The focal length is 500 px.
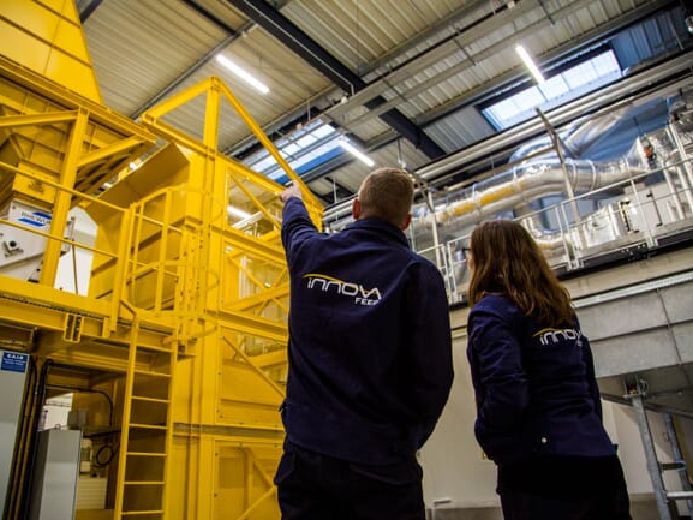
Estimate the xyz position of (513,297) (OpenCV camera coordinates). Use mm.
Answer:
(740, 165, 2254)

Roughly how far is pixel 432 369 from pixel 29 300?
4.26 metres

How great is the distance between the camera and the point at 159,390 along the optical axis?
621 cm

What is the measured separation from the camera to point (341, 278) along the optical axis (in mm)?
1719

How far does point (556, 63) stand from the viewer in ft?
37.9

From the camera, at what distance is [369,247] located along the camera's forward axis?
177 cm

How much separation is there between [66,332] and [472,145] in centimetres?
996

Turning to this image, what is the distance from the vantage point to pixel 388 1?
31.3ft

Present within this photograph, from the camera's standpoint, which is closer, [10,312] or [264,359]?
[10,312]

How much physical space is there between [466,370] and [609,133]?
7.16 meters

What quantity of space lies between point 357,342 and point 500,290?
3.41 ft

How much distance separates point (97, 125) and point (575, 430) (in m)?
6.43

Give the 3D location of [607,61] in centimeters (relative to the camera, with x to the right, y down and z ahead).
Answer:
(602, -458, 1179)

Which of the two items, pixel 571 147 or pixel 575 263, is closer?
pixel 575 263

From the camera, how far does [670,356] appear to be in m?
5.43

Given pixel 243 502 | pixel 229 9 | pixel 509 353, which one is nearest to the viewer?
pixel 509 353

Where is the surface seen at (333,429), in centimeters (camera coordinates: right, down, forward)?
(-4, 49, 146)

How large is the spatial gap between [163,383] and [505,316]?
510cm

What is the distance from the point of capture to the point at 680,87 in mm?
10170

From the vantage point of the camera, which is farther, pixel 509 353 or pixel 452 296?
pixel 452 296

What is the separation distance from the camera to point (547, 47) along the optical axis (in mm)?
11147

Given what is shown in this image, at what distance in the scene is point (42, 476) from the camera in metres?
4.75

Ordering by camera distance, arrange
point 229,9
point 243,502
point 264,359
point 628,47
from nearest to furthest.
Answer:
1. point 243,502
2. point 264,359
3. point 229,9
4. point 628,47
